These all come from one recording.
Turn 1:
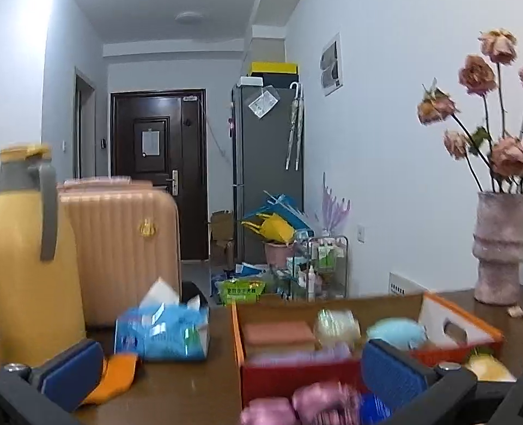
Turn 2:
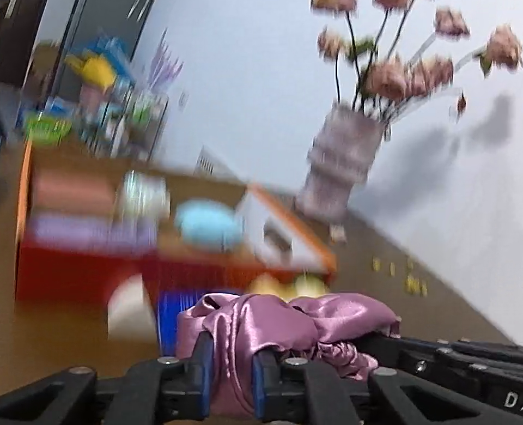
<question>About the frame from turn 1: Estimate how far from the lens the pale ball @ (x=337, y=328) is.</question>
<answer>It's 56.1 cm away.</answer>
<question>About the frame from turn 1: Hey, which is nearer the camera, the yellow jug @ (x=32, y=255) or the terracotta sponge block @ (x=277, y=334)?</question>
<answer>Going with the yellow jug.</answer>
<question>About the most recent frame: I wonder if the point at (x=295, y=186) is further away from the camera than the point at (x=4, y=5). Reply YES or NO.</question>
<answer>NO.</answer>
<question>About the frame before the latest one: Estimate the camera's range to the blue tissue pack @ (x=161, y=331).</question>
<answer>About 54.0 cm.</answer>
